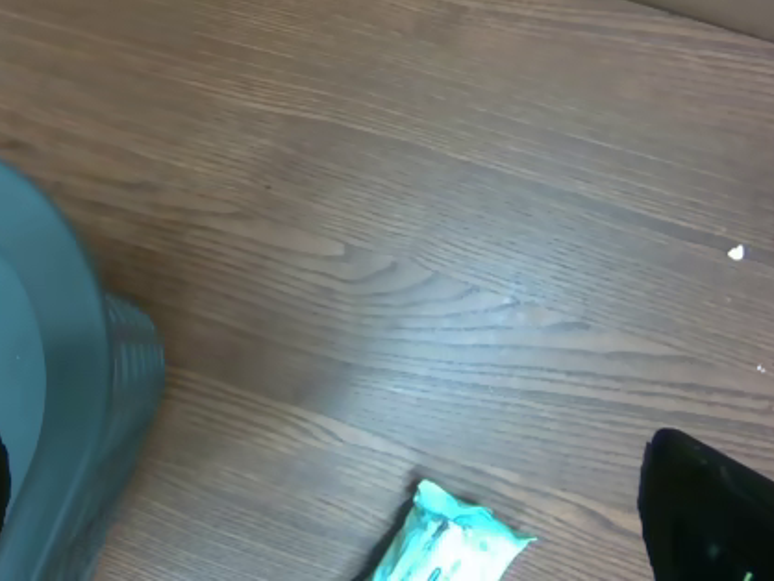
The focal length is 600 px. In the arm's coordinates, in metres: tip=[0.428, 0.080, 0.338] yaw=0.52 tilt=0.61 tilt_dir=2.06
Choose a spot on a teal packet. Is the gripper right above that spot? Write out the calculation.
Teal packet: pixel (454, 544)
Going straight down, the gripper lands at: (304, 366)
Gap right in the image ≈ 0.097 m
Gap up in the image ≈ -0.112 m
Image right, in the arm's axes = (cos(yaw), sin(yaw)) = (cos(0.52), sin(0.52)) = (0.868, 0.497)
Image up, in the arm's axes = (-sin(yaw), cos(yaw)) = (-0.497, 0.868)
Move = gap right × image right + gap up × image up = 0.097 × (0.868, 0.497) + (-0.112) × (-0.497, 0.868) = (0.140, -0.049) m
Goal = tip + move = (0.428, 0.080) + (0.140, -0.049) = (0.568, 0.031) m
Length of the move = √(0.140² + (-0.049)²) = 0.148 m
Lined up (within 0.02 m)? 0.148 ≥ 0.02, so no
